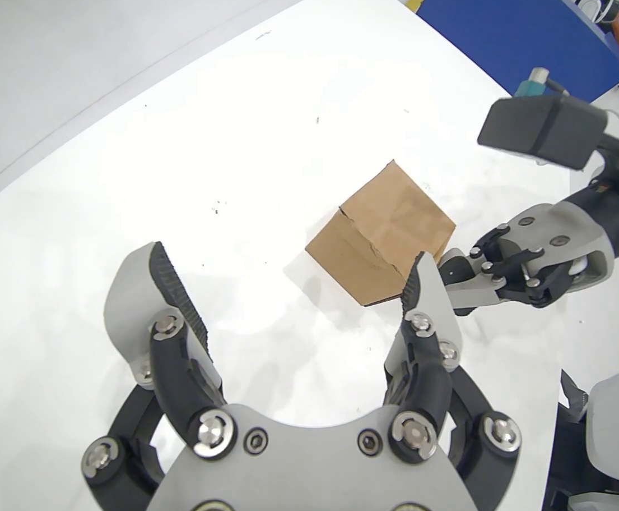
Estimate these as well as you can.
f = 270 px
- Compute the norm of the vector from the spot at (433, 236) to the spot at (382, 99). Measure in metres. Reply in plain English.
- I'd say 0.271 meters.
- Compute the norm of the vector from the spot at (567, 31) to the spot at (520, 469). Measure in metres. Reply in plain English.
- I'd say 1.092 meters.
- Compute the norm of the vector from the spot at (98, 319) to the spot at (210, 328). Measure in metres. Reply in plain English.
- I'd say 0.079 meters.
